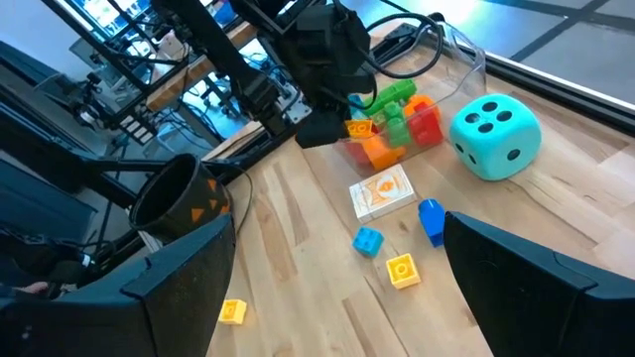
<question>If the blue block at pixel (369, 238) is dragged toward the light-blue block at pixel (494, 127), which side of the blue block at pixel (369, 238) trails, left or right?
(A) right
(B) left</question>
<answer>B</answer>
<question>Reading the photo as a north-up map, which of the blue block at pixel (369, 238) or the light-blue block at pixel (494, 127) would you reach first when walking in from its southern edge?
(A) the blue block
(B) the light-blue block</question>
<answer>A</answer>
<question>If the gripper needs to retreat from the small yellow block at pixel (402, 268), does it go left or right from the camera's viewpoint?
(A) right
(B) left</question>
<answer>B</answer>
